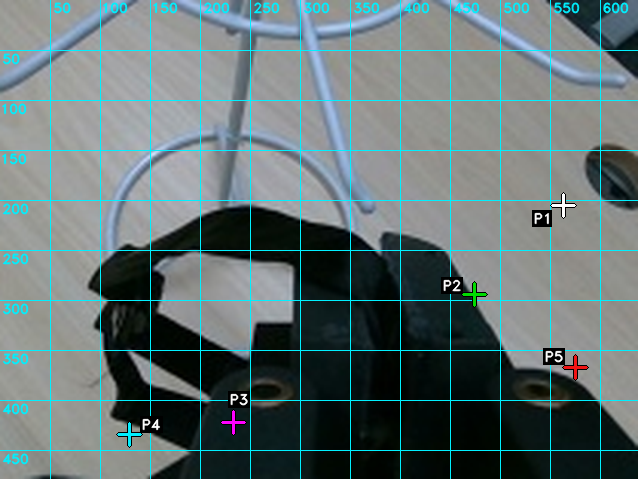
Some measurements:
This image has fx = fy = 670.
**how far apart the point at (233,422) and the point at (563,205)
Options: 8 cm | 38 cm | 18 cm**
38 cm

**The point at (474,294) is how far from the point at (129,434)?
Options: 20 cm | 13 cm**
20 cm

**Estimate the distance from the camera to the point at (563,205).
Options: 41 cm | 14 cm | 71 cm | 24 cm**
41 cm

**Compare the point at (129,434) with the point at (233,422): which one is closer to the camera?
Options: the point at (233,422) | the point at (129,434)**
the point at (233,422)

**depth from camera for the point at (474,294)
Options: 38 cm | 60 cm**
38 cm

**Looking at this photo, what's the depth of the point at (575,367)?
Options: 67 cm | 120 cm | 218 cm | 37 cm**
37 cm

